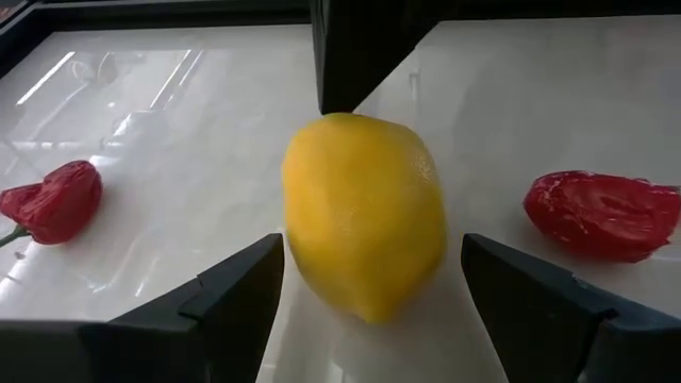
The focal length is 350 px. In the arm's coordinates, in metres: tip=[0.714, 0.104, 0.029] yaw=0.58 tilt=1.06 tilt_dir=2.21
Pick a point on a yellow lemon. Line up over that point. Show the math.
Yellow lemon: pixel (362, 213)
Spot straight below the gripper: (375, 255)
Offset right in the picture ≈ -0.002 m
Offset up in the picture ≈ -0.003 m
Picture right, in the arm's axes = (cos(yaw), sin(yaw)) = (cos(0.58), sin(0.58)) = (0.836, 0.548)
Picture up, in the arm's axes = (-sin(yaw), cos(yaw)) = (-0.548, 0.836)
Move = offset right × picture right + offset up × picture up = -0.002 × (0.836, 0.548) + (-0.003) × (-0.548, 0.836) = (0.000, -0.004) m
Target = tip + move = (0.714, 0.104) + (0.000, -0.004) = (0.714, 0.100) m
Length of the move = √(0.000² + (-0.004)²) = 0.004 m
Lined up to begin with (within 0.02 m)? 0.004 < 0.02, so yes
